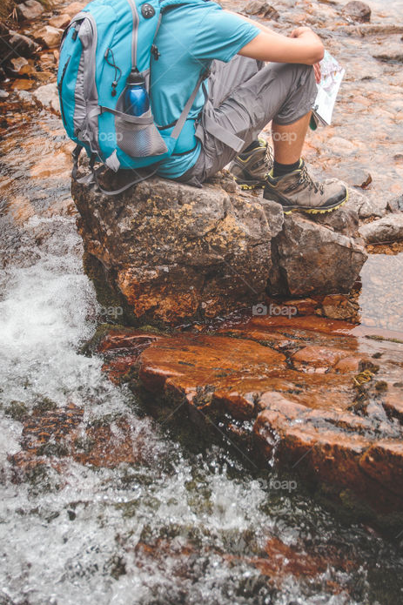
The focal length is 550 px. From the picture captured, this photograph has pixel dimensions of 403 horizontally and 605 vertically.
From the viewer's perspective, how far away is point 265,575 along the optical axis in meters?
2.20

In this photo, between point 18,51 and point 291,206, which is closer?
point 291,206

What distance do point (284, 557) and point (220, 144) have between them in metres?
2.26

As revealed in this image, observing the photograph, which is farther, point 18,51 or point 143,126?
point 18,51

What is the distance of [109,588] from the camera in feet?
7.34

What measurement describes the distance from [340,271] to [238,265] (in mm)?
773

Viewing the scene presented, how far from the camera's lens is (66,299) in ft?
12.3

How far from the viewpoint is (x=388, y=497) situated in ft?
7.07

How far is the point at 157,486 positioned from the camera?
2592mm

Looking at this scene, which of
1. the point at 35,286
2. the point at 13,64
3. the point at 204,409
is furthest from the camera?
the point at 13,64

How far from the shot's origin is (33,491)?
102 inches

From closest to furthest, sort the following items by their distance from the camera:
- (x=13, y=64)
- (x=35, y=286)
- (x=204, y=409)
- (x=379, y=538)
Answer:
(x=379, y=538) < (x=204, y=409) < (x=35, y=286) < (x=13, y=64)

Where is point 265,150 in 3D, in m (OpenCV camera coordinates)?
(0.48, -1.13, 3.96)

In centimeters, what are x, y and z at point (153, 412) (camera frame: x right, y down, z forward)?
(-24, 55, 288)

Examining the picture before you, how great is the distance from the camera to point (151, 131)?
9.38 ft

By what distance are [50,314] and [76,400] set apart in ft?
2.76

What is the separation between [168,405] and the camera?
9.19ft

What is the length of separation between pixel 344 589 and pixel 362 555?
15 cm

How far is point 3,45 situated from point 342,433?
613 centimetres

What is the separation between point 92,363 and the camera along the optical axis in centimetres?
324

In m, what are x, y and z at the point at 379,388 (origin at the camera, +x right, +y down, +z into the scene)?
(0.81, 0.38, 2.52)

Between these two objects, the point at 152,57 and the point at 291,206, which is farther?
the point at 291,206

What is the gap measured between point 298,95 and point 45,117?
329cm
